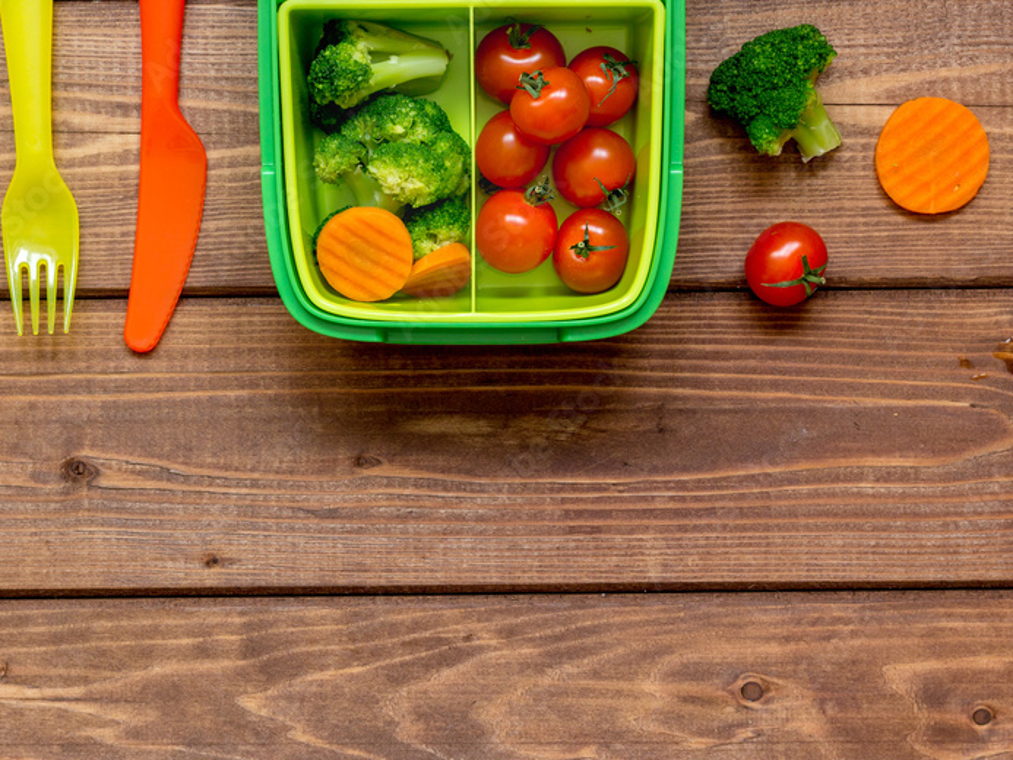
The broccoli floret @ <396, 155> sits 44 cm from the camera.
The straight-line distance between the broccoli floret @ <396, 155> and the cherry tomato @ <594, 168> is 7 cm.
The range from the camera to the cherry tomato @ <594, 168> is 46 cm.
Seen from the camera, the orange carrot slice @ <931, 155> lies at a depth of 48 cm.
